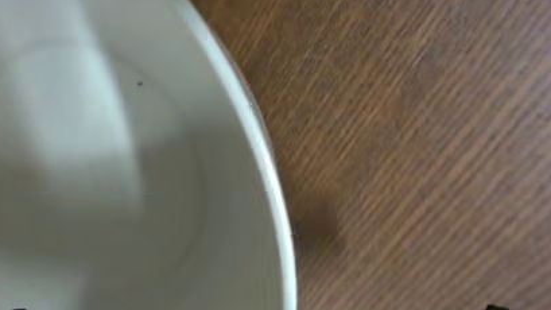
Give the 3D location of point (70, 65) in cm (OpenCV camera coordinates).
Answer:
(-6.7, -2.9, 13.9)

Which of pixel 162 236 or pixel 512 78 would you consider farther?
pixel 162 236

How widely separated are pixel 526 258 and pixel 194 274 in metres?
0.106

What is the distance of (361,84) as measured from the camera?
129mm

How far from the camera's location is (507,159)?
128mm

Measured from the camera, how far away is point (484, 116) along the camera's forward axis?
0.126 m

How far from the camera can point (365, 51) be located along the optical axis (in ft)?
0.414

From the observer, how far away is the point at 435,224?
135mm

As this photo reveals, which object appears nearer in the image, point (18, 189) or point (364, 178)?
point (364, 178)

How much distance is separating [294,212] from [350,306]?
38 mm

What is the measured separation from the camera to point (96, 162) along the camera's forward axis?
0.148m

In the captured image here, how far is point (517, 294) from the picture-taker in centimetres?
13.7

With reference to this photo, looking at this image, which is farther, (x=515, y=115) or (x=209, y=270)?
(x=209, y=270)

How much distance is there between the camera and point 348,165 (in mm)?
135

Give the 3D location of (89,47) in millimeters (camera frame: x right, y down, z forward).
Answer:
(-59, -34, 136)

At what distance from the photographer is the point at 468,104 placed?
126mm

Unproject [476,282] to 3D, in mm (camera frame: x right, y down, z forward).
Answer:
(62, 40, 138)

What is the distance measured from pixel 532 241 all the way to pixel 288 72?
8.8 centimetres

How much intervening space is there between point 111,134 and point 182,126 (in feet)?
0.085

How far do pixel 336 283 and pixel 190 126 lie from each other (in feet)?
0.231
